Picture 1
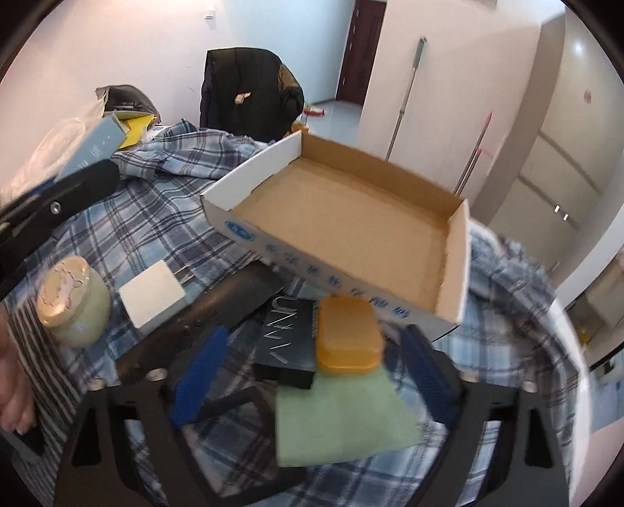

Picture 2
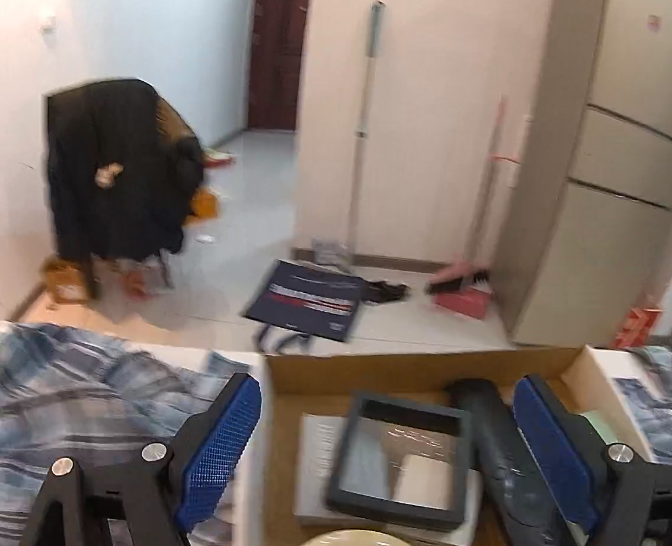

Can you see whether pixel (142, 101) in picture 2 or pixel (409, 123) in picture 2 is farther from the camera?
pixel (409, 123) in picture 2
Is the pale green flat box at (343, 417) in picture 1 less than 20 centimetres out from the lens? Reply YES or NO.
YES
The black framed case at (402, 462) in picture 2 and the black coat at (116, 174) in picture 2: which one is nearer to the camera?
the black framed case
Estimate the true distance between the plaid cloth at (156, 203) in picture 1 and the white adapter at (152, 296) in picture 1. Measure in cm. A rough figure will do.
about 15 centimetres
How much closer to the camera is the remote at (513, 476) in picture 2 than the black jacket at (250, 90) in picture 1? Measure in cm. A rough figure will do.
92 centimetres
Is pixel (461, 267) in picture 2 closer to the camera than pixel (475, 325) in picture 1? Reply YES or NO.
NO
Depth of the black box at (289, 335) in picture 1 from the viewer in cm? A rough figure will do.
about 14 centimetres
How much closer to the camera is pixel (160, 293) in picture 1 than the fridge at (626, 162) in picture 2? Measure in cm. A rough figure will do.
68 centimetres
